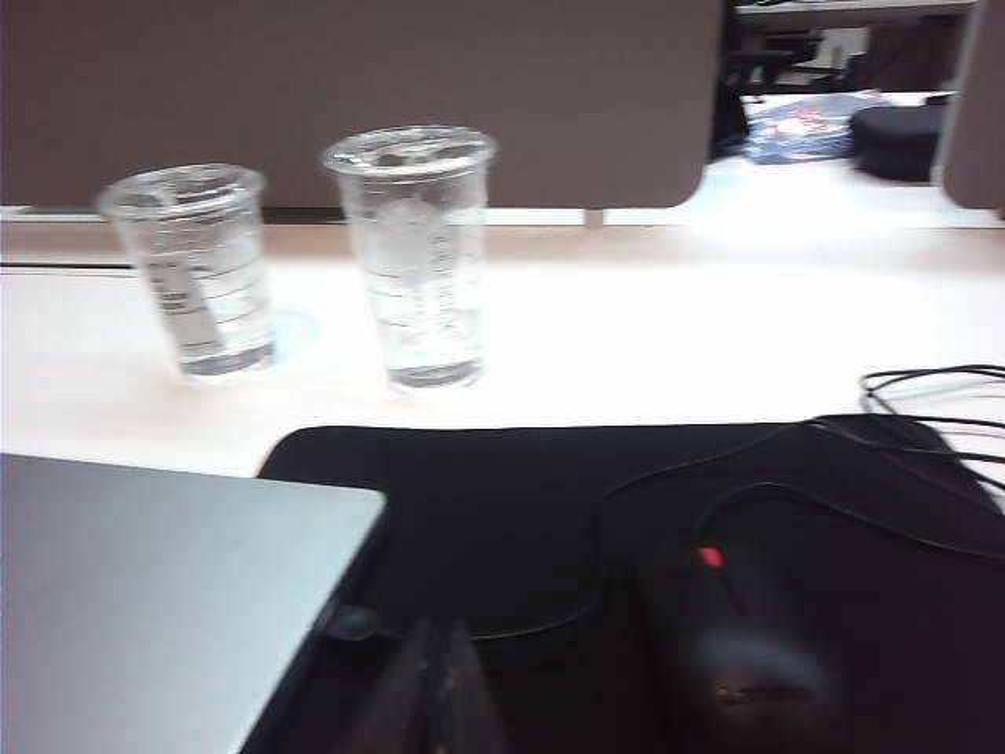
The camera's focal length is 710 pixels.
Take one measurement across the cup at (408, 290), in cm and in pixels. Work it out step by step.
Physical span ≈ 15.6 cm
Edges: (408, 126), (408, 390)
Span in pixels = 390 − 126 = 264 px
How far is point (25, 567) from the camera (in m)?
0.298
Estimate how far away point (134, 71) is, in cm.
72.7
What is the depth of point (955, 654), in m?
0.260
